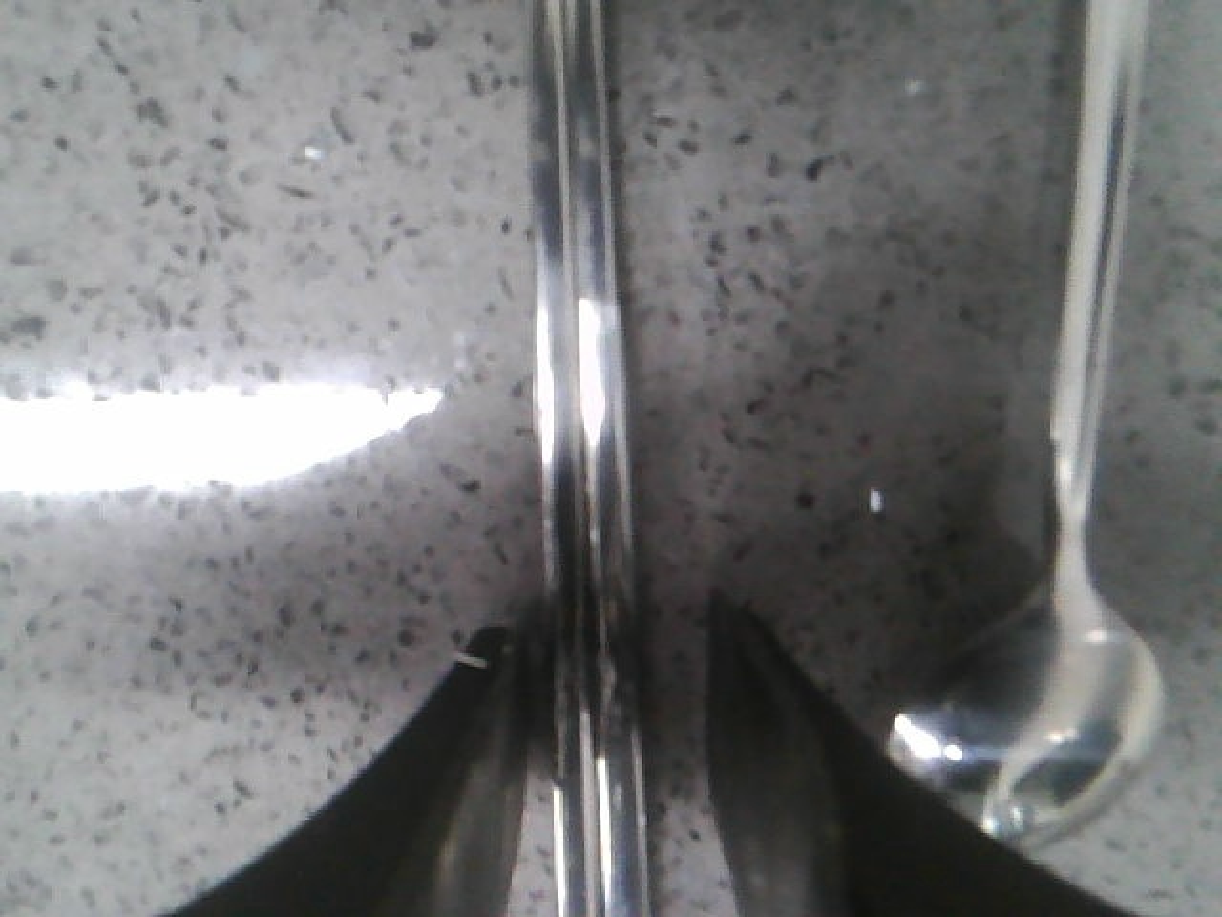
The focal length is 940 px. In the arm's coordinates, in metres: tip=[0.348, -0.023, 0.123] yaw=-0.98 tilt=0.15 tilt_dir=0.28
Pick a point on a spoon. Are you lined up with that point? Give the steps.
Spoon: pixel (1037, 725)
Where the gripper would land: (624, 657)
Gap right in the image: about 0.057 m
Gap up in the image: about -0.012 m
Image right, in the arm's axes = (cos(yaw), sin(yaw)) = (cos(-0.98), sin(-0.98)) = (0.557, -0.830)
Image up, in the arm's axes = (-sin(yaw), cos(yaw)) = (0.830, 0.557)
Move = gap right * image right + gap up * image up = 0.057 * (0.557, -0.830) + (-0.012) * (0.830, 0.557) = (0.022, -0.054) m
New position = tip + move = (0.348, -0.023) + (0.022, -0.054) = (0.370, -0.077) m
Distance to move = sqrt(0.022^2 + (-0.054)^2) = 0.058 m
Lined up (within 0.02 m)? 0.058 >= 0.02, so no
